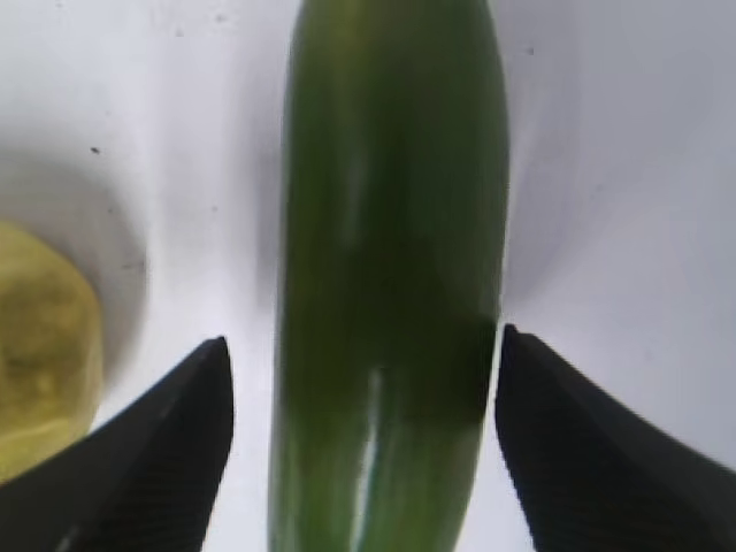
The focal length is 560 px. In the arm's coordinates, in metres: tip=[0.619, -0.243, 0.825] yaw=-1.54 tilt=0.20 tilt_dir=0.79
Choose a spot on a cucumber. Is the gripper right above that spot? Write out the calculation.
Cucumber: at (391, 277)
Where the gripper would land: (365, 373)
Gap right in the image ≈ 0.007 m
Gap up in the image ≈ 0.026 m
Image right, in the arm's axes = (cos(yaw), sin(yaw)) = (cos(-1.54), sin(-1.54)) = (0.031, -1.000)
Image up, in the arm's axes = (-sin(yaw), cos(yaw)) = (1.000, 0.031)
Move = gap right · image right + gap up · image up = 0.007 · (0.031, -1.000) + 0.026 · (1.000, 0.031) = (0.026, -0.006) m
Goal = tip + move = (0.619, -0.243) + (0.026, -0.006) = (0.645, -0.249) m
Distance to move = √(0.026² + (-0.006)²) = 0.027 m
Lined up (within 0.02 m)? 0.027 ≥ 0.02, so no
